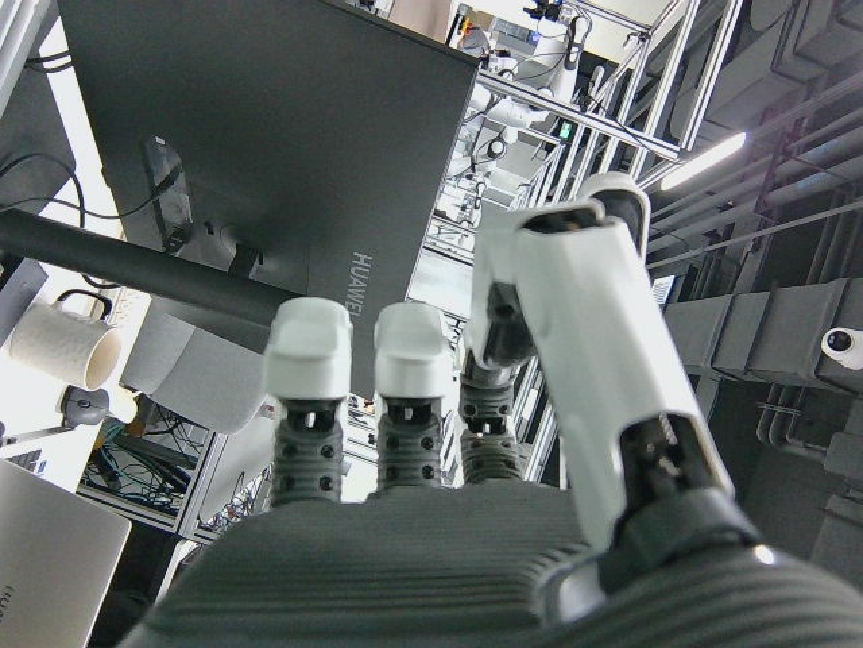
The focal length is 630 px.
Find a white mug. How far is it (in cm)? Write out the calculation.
Position in the image: (73, 347)
Edges: (26, 313), (118, 354)
Apparent span = sqrt((118 - 26)^2 + (354 - 313)^2) = 101 px
Actual span ≈ 11.7 cm
Depth = focal length * actual span / apparent span = 630 * 11.7 / 101 = 73.0 cm
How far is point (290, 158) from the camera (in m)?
0.507
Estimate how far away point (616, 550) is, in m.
0.086
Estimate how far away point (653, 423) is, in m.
0.090
